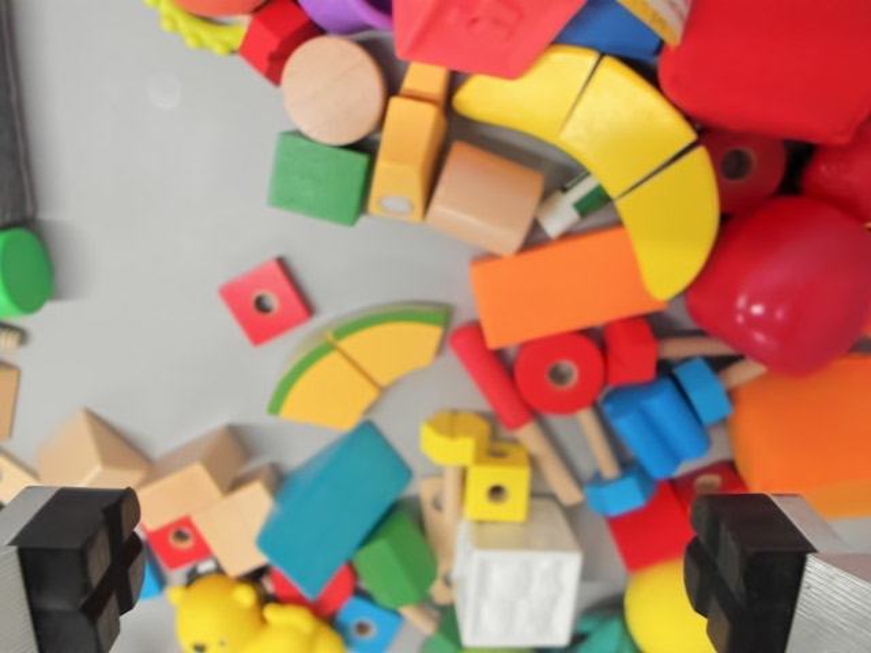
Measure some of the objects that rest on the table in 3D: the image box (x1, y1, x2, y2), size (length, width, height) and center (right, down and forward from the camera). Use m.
1. orange rectangular block: [137, 427, 246, 531]; [0.045, 0.026, 0.045]; [-0.123, 0.072, 0.366] m
2. toy melon slice: [328, 305, 449, 388]; [0.055, 0.037, 0.019]; [-0.019, 0.005, 0.358] m
3. green wooden block: [354, 505, 437, 609]; [0.044, 0.037, 0.037]; [-0.022, 0.119, 0.384] m

